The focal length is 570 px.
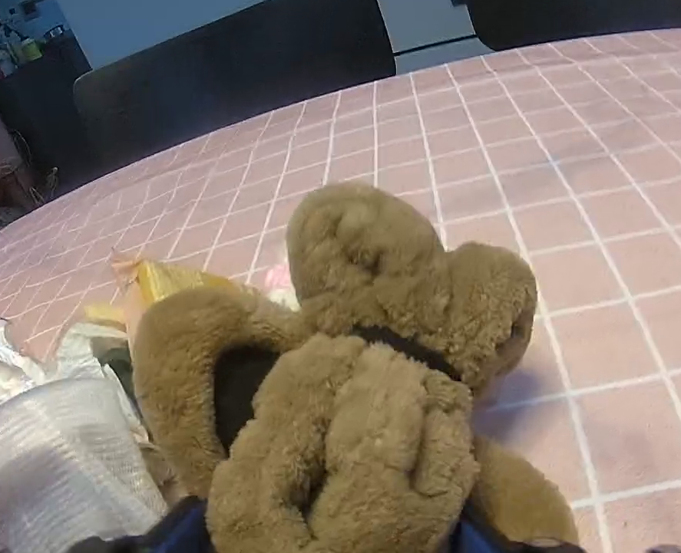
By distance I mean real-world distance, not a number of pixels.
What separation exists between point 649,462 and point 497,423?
0.185 feet

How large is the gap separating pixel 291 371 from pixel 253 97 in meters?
0.597

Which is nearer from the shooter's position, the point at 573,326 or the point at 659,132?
the point at 573,326

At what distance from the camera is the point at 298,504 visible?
0.110 metres

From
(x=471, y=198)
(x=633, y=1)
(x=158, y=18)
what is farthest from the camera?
(x=158, y=18)

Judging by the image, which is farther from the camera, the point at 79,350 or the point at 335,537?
the point at 79,350

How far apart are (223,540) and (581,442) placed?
12.5 centimetres

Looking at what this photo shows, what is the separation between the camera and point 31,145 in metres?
2.804

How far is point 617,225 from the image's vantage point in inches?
10.41

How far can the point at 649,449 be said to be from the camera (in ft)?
0.533

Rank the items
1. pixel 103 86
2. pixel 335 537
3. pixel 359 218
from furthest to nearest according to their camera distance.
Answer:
pixel 103 86, pixel 359 218, pixel 335 537

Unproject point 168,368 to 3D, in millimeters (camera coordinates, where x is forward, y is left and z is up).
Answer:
(130, 41, -21)

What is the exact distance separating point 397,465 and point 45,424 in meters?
0.102

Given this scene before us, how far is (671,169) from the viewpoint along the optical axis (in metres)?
0.292

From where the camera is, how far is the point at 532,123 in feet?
1.278

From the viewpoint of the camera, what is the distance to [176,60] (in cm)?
66.7

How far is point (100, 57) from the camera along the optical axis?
1874 millimetres

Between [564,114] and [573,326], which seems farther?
[564,114]

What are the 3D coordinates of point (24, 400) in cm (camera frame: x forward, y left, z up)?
(14.7, 9.3, -3.3)

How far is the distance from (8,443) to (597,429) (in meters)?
0.186

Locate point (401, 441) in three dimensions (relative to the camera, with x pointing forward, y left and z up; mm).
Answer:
(106, -12, -31)

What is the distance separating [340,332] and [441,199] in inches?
8.53

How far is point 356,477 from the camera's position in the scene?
102 mm
